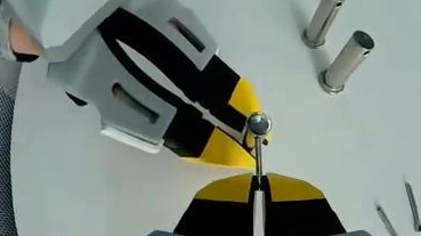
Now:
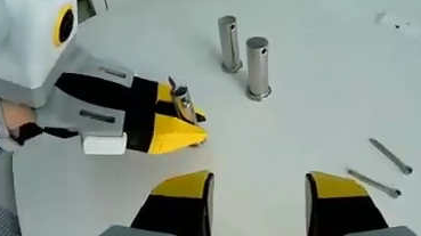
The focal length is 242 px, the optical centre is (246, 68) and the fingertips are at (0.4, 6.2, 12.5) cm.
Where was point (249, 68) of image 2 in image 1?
[338, 58]
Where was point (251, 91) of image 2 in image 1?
[325, 79]
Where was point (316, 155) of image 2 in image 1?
[356, 178]
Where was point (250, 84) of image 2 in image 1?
[327, 71]
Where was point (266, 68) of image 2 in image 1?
[355, 67]
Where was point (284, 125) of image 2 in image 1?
[343, 133]
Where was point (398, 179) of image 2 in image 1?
[409, 233]
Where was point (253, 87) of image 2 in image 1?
[330, 76]
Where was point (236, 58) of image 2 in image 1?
[323, 34]
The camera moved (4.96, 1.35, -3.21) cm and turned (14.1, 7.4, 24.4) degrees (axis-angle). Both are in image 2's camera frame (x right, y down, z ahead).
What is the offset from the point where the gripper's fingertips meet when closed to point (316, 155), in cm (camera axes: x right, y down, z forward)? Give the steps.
Same point in image 1: (356, 178)
Lens distortion: too large to triangulate
Estimated depth ≈ 19.3 cm
Right of the camera ≈ 6.0 cm
Down from the camera ≈ 7.5 cm
From the fingertips = (right, down, depth) - fingertips = (6.0, 7.5, 19.3) - (0.4, 6.2, 12.5) = (5.6, 1.3, 6.8) cm
Would closing now pinch that exact spot? no
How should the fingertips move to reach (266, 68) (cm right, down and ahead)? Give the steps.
Same point in image 1: (355, 67)
Lens distortion: too large to triangulate
Estimated depth ≈ 22.9 cm
Right of the camera = (x - centre x) × depth / focal length = (266 - 246) × 22.9 / 242 = 1.9 cm
Down from the camera = (y - centre y) × depth / focal length = (68 - 68) × 22.9 / 242 = 0.0 cm
From the fingertips = (right, down, depth) - fingertips = (1.9, 0.0, 22.9) - (0.4, 6.2, 12.5) = (1.5, -6.2, 10.4) cm
Would closing now pinch that exact spot? no
